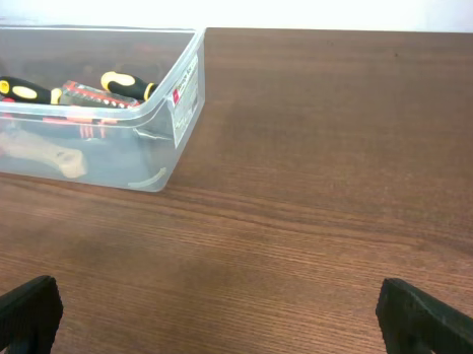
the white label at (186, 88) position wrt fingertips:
Left 1 inch, then up 1 inch, then forward 10 inches.
